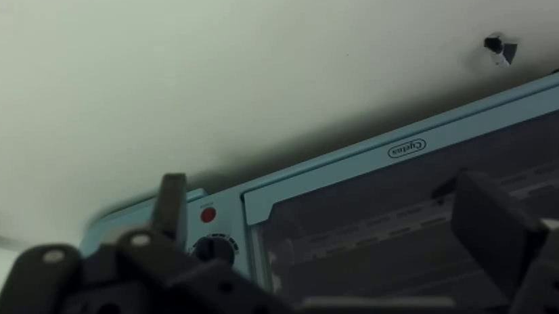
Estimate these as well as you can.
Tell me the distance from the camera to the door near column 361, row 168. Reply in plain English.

That's 35.6 cm.

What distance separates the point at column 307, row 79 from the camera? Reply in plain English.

Maybe 35.4 cm.

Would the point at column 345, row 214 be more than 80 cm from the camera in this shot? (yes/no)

No.

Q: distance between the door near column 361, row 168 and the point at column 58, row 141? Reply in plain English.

Approximately 22.6 cm.

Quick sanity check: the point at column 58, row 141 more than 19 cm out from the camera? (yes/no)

Yes.

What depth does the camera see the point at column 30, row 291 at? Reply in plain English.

I'd say 9.4 cm.

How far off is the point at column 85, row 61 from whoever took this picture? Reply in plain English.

Depth: 31.5 cm.

